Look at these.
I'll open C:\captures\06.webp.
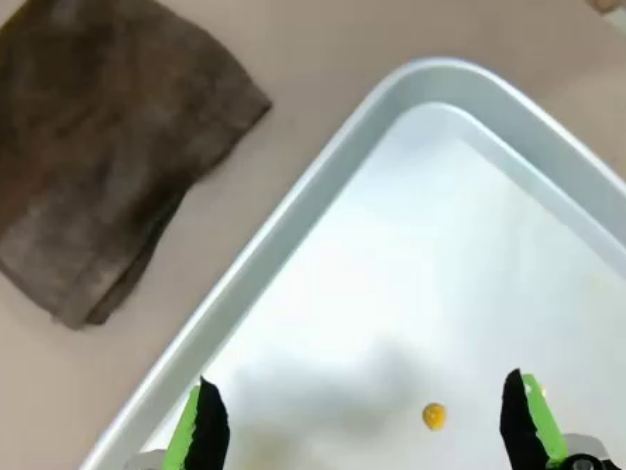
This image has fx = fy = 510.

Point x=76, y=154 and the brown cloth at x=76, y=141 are 0.7 cm apart.
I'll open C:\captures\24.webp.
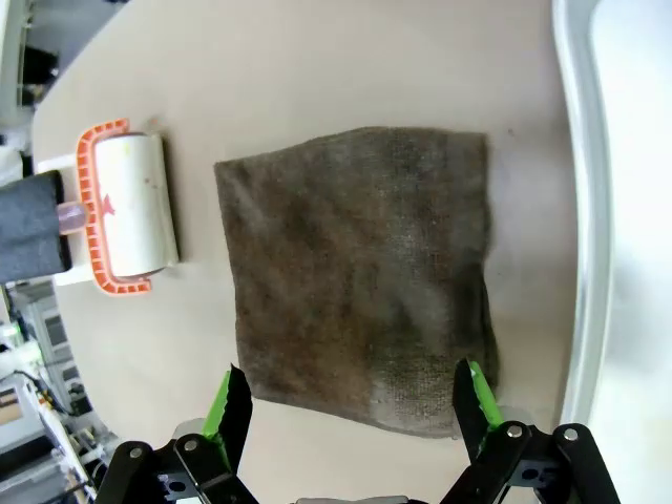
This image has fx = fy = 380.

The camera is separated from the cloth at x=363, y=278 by 19.4 cm.
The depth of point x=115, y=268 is 25.8 cm.
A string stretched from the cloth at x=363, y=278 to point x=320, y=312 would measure 3.9 cm.
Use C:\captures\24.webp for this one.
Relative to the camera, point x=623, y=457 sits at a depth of 13.9 cm.
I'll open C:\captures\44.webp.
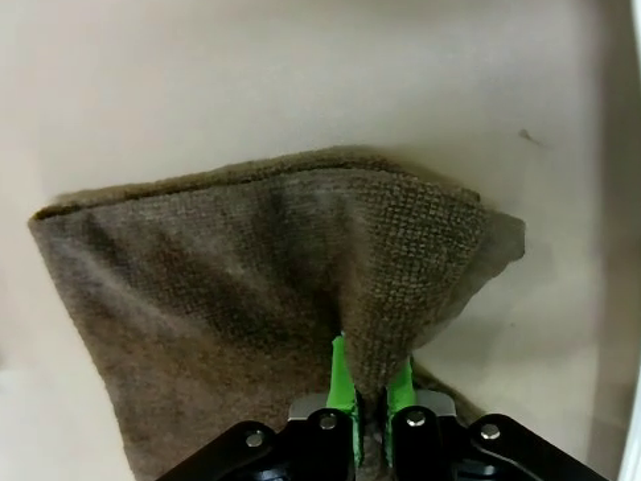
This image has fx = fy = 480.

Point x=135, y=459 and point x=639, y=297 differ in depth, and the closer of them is point x=639, y=297.
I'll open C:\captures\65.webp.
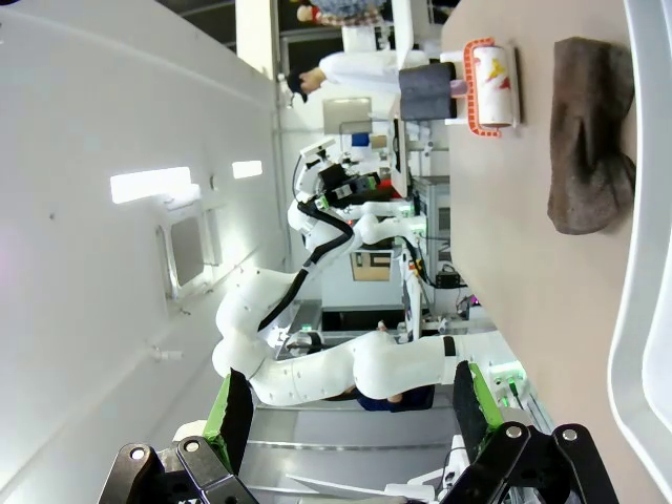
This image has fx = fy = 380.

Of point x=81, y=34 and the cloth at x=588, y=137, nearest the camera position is the cloth at x=588, y=137.
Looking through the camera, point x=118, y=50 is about 196.5 cm away.
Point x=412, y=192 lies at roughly 252.7 cm from the camera.
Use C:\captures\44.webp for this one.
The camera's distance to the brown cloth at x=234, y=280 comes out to 15.0 cm.
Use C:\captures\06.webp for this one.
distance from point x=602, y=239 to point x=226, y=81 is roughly 22.8 cm
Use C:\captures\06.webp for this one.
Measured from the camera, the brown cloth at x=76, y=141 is 24.2 cm away.
